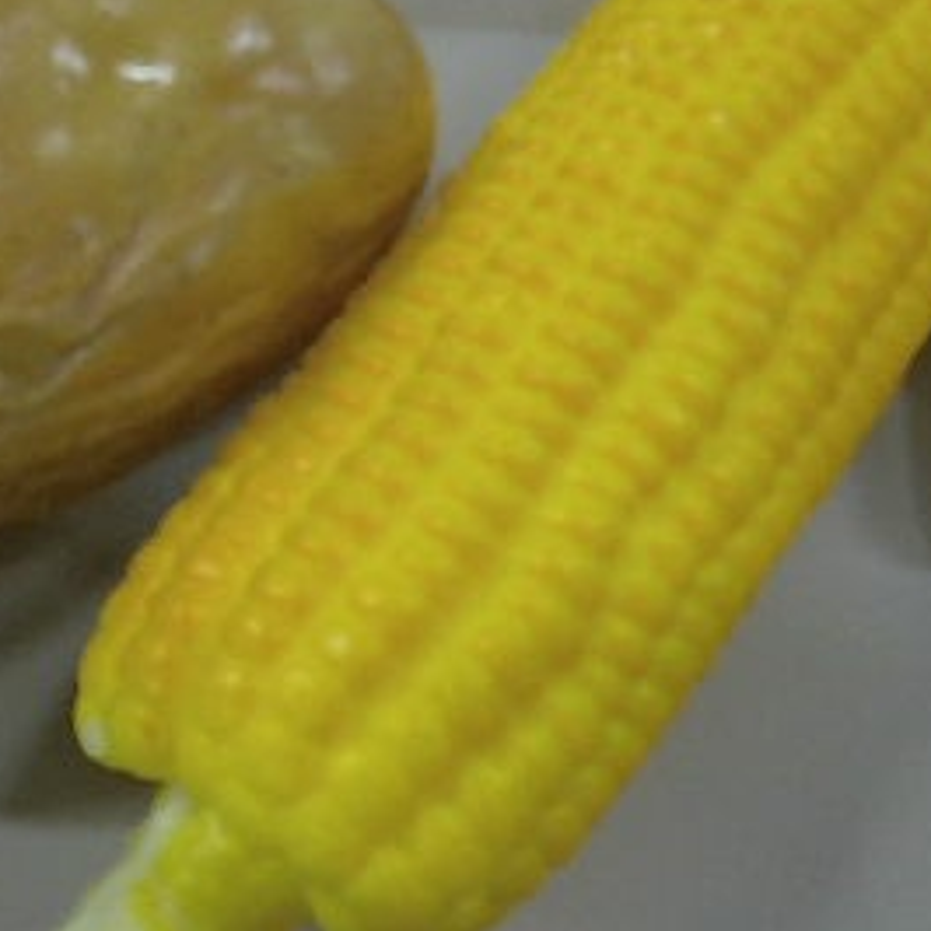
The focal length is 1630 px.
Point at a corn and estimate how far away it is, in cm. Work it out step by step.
Location: (649, 362)
Opposite edges: (423, 221), (796, 533)
Size in pixels = √((796 − 423)² + (533 − 221)²) = 486 px
True size ≈ 4.6 cm
Depth = focal length × true size ÷ size in pixels = 1630 × 4.6 ÷ 486 = 15.4 cm
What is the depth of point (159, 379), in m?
0.148
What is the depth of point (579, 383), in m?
0.142
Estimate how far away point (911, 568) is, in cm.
19.0
